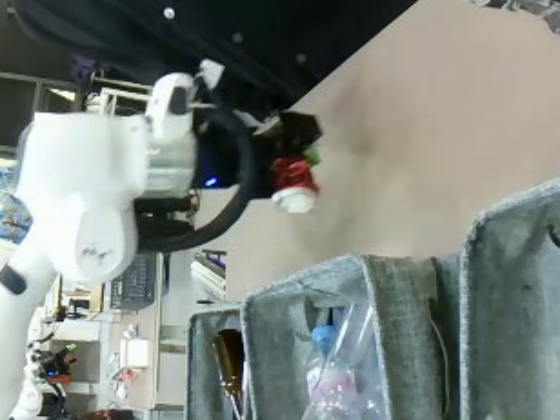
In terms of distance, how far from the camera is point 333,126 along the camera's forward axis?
894 millimetres

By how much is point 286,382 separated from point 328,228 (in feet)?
0.694

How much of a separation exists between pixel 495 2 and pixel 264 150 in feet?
1.140

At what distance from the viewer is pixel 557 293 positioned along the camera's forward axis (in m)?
0.466

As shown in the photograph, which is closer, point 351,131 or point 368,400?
point 368,400

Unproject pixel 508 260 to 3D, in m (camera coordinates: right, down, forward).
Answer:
(0.173, 0.037, 0.478)

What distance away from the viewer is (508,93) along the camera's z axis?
0.565 metres

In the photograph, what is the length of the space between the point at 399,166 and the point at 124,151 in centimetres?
29.9

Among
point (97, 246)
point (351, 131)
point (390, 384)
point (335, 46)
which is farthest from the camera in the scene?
point (335, 46)

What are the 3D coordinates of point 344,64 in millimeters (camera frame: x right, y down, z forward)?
(88, -201, 888)

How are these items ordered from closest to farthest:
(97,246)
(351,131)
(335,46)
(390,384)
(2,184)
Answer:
(390,384), (97,246), (351,131), (335,46), (2,184)

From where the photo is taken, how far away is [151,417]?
7.599ft

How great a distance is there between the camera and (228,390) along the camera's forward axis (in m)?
1.052

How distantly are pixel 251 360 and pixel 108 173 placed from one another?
292mm

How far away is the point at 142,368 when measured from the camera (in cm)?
233.0

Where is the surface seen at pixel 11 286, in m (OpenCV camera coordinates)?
(-0.272, 0.074, 0.624)

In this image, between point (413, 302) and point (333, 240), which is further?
point (333, 240)

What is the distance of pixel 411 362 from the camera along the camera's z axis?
53.7 cm

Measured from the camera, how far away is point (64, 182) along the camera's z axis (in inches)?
24.84

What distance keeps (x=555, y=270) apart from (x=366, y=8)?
0.542 metres

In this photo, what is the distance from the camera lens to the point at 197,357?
3.688 ft

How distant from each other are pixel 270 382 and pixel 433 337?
290mm

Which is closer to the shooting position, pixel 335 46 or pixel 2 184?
pixel 335 46
